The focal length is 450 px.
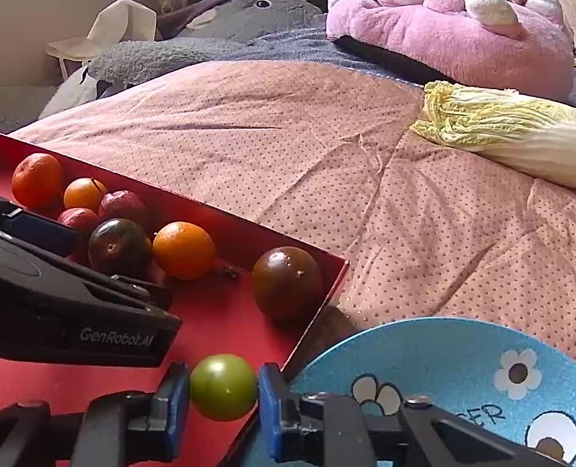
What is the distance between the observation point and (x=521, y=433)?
196 mm

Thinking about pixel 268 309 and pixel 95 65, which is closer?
pixel 268 309

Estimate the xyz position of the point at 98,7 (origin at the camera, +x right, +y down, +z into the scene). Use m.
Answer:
(-0.587, -0.754, 1.268)

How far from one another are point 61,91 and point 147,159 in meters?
0.750

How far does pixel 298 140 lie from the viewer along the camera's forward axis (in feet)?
1.322

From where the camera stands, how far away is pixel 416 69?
540 millimetres

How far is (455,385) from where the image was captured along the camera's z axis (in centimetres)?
21.3

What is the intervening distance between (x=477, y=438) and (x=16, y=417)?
0.090 metres

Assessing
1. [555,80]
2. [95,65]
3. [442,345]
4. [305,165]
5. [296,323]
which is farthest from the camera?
[95,65]

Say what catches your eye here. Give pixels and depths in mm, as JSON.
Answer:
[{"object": "napa cabbage", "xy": [524, 135], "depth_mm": 382}, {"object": "green fruit", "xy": [223, 387], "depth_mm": 129}, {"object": "blue cartoon plate", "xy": [549, 361], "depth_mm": 206}]

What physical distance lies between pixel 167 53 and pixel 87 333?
2.819 ft

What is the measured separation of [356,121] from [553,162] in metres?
0.199

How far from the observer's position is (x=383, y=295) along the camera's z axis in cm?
26.1

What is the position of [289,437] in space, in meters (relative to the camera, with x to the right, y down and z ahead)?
(0.001, 0.045, 0.094)

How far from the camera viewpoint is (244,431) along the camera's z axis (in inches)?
6.12

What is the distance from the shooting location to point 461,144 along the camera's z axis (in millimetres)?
421

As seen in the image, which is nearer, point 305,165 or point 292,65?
point 305,165

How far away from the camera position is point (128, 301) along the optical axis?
5.58 inches
